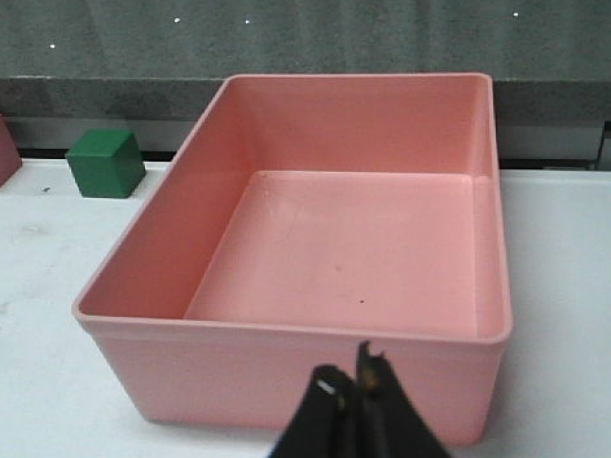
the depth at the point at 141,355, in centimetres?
36.9 centimetres
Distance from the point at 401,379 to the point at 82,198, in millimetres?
421 millimetres
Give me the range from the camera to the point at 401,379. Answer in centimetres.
34.1 centimetres
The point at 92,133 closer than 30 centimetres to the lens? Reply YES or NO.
NO
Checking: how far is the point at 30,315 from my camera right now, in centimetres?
51.7 centimetres
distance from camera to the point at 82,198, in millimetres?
644 millimetres
